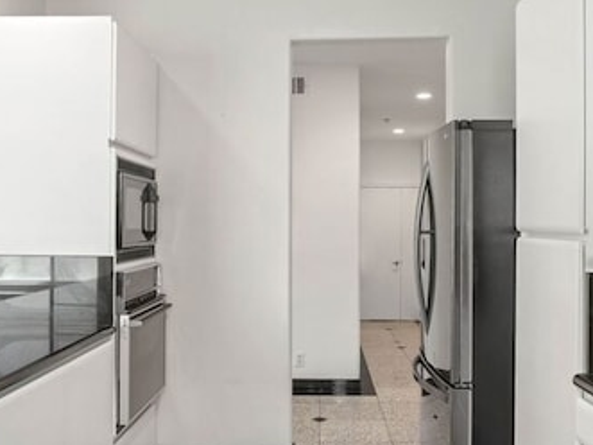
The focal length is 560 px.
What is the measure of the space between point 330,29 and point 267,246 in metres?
1.26

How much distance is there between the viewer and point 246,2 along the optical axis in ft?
10.5

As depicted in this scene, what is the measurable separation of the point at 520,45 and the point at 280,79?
1.39 m

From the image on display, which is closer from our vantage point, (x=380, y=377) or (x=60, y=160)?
(x=60, y=160)

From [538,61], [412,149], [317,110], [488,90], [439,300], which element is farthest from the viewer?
[412,149]

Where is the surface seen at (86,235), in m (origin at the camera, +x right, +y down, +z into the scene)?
(-0.90, 0.06, 2.46)

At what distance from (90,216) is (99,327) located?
1.56 feet

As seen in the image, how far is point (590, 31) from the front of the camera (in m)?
1.64

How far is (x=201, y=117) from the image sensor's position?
3208 mm

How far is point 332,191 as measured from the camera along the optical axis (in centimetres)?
494

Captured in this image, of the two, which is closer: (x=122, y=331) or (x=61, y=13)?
(x=122, y=331)

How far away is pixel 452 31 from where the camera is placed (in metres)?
3.08

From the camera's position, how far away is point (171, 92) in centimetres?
323

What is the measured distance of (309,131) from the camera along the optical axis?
4.95m

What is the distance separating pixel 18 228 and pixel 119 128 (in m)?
0.62

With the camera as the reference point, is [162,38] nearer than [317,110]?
Yes

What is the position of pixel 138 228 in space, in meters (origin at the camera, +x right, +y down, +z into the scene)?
(-0.76, 0.03, 2.76)

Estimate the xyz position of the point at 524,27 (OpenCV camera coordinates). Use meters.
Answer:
(0.88, -0.75, 2.15)

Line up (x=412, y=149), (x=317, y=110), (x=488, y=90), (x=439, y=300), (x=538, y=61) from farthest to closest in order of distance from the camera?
(x=412, y=149), (x=317, y=110), (x=488, y=90), (x=439, y=300), (x=538, y=61)

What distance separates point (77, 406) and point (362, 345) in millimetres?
5105

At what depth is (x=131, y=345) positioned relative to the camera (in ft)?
8.41

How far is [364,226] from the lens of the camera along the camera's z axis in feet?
28.6

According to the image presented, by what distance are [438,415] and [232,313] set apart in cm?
127
